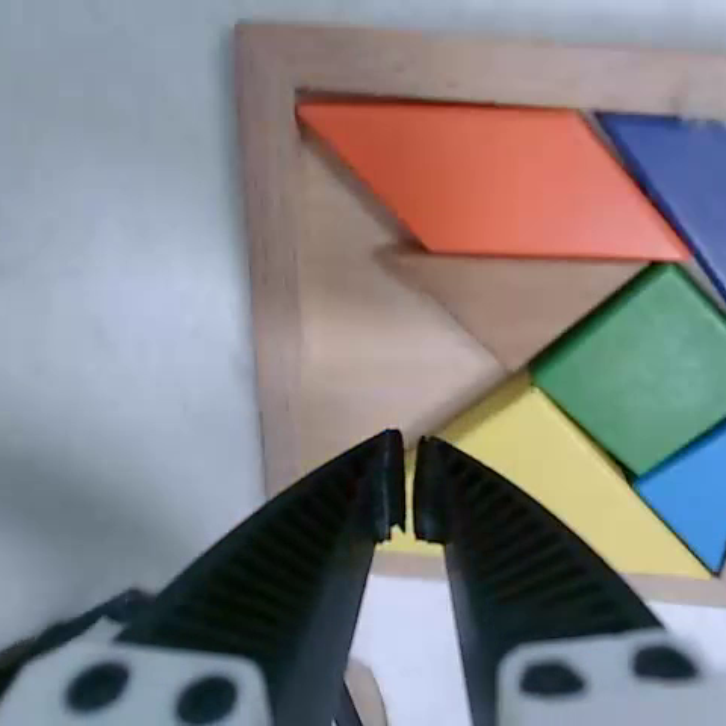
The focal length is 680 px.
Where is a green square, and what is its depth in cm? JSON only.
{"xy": [652, 369], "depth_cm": 16.3}
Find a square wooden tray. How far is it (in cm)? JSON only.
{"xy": [322, 331], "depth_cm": 17.5}
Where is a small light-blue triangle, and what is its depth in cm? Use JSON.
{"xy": [696, 490], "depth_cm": 18.0}
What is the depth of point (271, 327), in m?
0.173
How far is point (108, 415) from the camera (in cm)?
19.6
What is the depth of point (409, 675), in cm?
24.9
